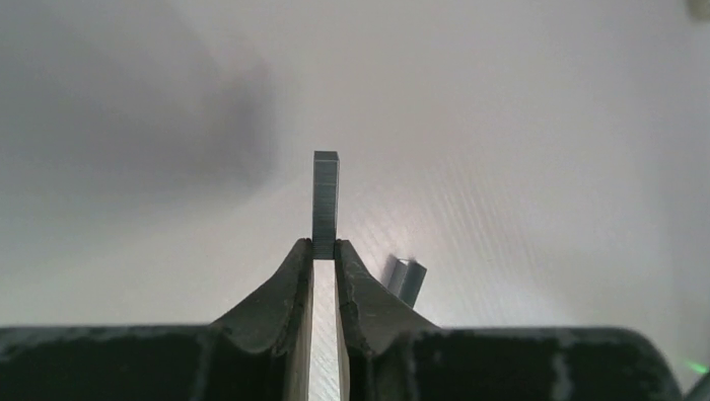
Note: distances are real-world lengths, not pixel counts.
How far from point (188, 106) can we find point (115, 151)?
0.028 m

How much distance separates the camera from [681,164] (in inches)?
12.03

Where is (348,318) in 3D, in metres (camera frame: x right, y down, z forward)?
(-0.001, 0.022, 0.083)

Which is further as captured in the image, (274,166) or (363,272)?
(274,166)

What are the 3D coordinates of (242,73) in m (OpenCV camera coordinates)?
(-0.039, -0.044, 0.150)

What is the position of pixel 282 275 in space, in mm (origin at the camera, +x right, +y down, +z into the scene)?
(-18, 18, 107)

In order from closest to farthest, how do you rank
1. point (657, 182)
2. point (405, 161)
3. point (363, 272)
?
point (363, 272), point (405, 161), point (657, 182)

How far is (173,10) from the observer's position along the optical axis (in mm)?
134

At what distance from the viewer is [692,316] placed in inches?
14.99

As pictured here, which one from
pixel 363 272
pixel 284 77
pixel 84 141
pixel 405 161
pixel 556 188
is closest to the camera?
pixel 363 272

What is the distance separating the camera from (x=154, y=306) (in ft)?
0.513

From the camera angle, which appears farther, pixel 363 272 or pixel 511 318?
pixel 511 318

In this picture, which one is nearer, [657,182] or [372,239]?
[372,239]

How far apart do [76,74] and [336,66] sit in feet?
0.287

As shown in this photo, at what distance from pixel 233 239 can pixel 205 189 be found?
0.074 ft

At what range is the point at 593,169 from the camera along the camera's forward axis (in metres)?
0.260

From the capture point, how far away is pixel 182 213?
15.3 cm

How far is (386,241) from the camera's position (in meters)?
0.200

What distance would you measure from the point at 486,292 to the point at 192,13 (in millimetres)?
197

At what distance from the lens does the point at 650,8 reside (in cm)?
24.6

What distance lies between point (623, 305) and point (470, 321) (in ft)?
0.486

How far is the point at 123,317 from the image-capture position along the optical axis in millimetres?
152

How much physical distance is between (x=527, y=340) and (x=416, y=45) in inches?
6.49
